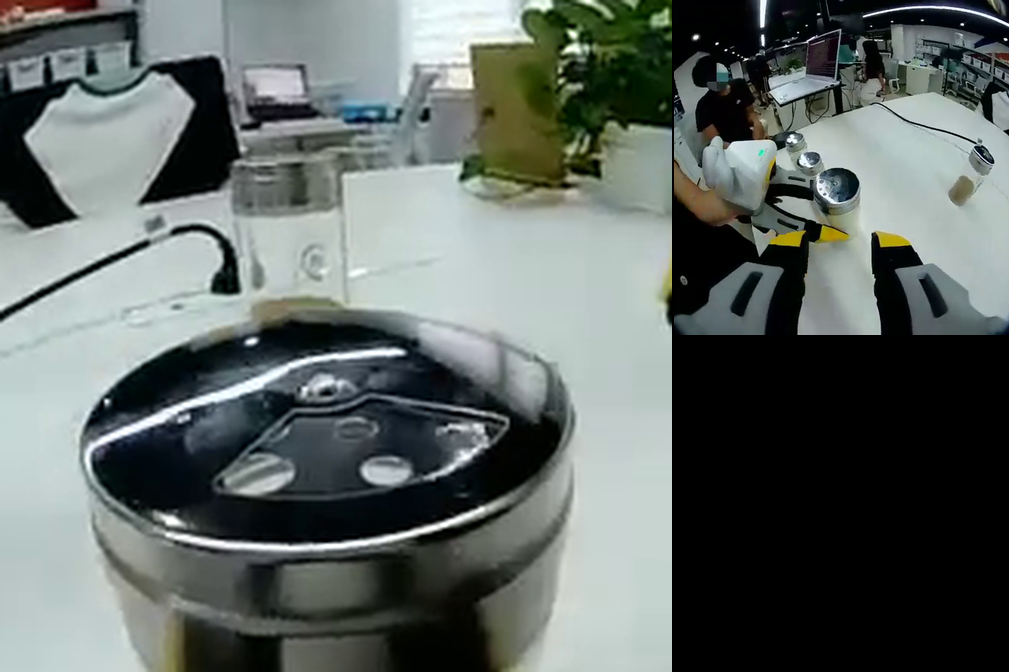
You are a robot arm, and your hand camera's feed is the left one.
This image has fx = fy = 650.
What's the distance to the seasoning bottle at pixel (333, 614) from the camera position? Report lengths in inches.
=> 2.1 in
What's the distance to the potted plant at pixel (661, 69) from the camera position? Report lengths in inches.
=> 28.9 in
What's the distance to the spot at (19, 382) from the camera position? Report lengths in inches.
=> 15.1 in
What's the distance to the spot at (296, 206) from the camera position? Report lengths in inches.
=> 11.7 in
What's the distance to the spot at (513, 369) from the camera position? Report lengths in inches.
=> 3.0 in
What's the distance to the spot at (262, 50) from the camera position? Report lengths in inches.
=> 195.5 in
